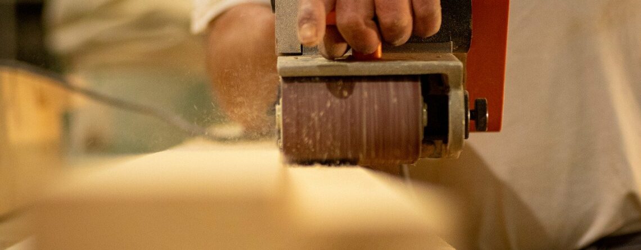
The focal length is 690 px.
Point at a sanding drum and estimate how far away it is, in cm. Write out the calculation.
Location: (352, 119)
Opposite edges: (280, 119), (422, 119)
Apparent size = 422 - 280 = 142 px
Real size ≈ 7.6 cm
Depth = focal length · real size / apparent size = 690 · 7.6 / 142 = 36.9 cm
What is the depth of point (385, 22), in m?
0.37
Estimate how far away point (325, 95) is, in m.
0.37
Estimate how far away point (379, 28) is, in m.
0.38
